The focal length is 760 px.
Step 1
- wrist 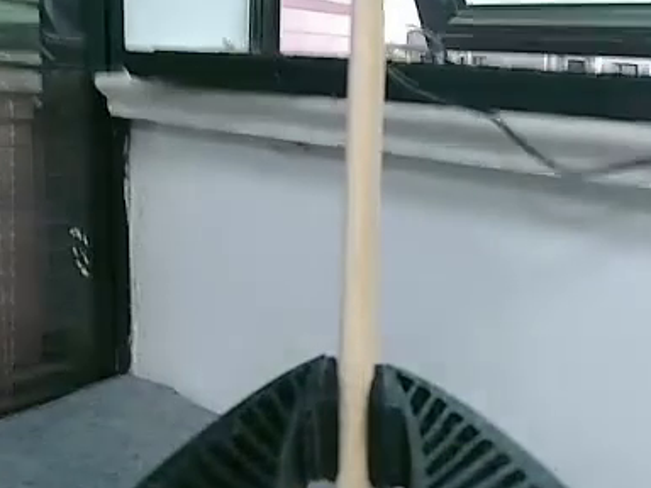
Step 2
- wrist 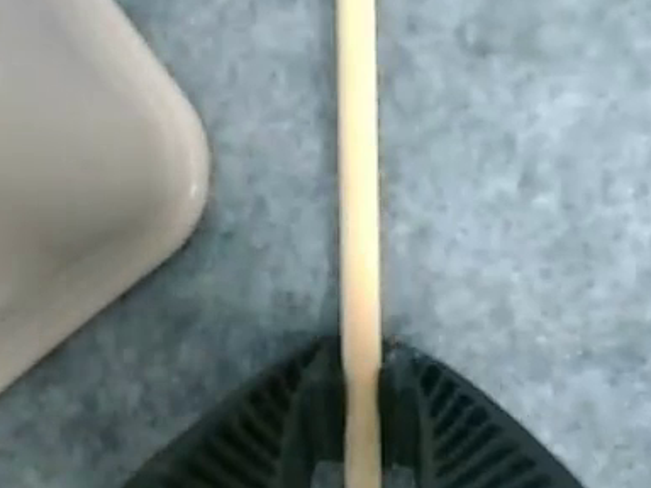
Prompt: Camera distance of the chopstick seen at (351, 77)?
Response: 137mm.

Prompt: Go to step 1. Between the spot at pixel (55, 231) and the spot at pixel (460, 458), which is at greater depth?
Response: The spot at pixel (55, 231).

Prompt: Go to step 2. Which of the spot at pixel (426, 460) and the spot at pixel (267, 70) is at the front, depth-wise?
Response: The spot at pixel (426, 460).

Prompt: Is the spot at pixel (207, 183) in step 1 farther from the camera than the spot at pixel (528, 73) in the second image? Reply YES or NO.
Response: YES.

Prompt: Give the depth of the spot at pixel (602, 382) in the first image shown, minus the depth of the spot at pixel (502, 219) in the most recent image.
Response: 285mm.

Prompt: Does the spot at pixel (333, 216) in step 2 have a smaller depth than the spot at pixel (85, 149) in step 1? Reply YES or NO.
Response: YES.

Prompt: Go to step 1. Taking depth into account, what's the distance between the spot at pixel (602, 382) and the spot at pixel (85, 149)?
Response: 466mm.

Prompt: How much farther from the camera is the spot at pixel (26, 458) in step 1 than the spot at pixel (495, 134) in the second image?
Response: 459mm.

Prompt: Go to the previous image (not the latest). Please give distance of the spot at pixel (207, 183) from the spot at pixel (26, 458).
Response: 245mm.

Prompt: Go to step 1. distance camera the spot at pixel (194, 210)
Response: 661mm.

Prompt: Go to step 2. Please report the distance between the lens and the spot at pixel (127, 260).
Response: 149mm.

